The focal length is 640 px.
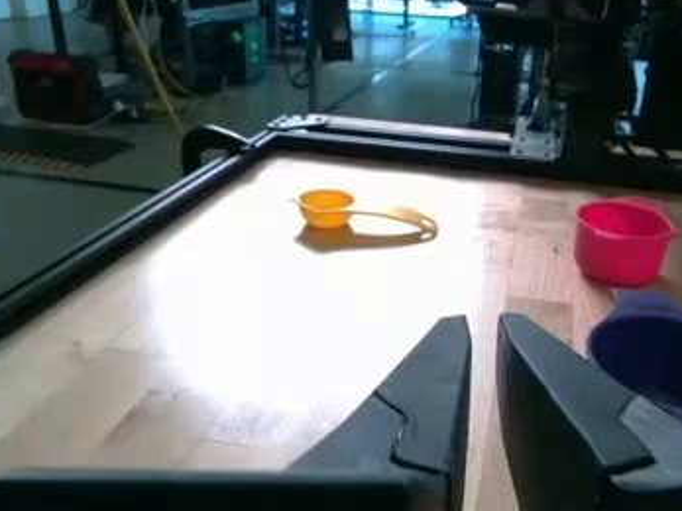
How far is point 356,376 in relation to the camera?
381mm

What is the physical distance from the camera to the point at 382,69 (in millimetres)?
4579

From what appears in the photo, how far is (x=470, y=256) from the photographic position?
0.522 m

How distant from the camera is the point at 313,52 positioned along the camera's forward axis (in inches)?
107.54

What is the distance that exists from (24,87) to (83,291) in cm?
428.4

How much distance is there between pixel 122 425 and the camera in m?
0.348

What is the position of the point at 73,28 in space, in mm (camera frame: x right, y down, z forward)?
(-2068, -1779, 5222)

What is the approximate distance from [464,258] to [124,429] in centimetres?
28.8

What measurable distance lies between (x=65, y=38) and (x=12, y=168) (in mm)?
1900

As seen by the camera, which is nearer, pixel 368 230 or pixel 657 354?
pixel 657 354

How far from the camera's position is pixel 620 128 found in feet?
2.232

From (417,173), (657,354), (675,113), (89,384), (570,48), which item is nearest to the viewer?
(657,354)

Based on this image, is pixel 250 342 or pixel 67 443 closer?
pixel 67 443

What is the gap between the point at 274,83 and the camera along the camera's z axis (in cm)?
517.2

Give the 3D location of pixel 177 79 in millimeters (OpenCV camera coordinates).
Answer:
(-1187, -1303, 4863)

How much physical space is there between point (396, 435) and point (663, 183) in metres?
0.700

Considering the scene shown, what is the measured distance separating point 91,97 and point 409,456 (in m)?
4.472

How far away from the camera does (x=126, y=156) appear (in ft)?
11.858

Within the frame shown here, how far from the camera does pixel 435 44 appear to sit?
5.124 metres

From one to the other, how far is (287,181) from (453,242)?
21.9 centimetres

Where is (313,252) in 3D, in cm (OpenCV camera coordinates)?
(-2.1, -0.3, 53.3)

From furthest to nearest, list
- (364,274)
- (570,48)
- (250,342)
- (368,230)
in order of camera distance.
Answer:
(570,48)
(368,230)
(364,274)
(250,342)

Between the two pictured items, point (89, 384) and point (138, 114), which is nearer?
point (89, 384)
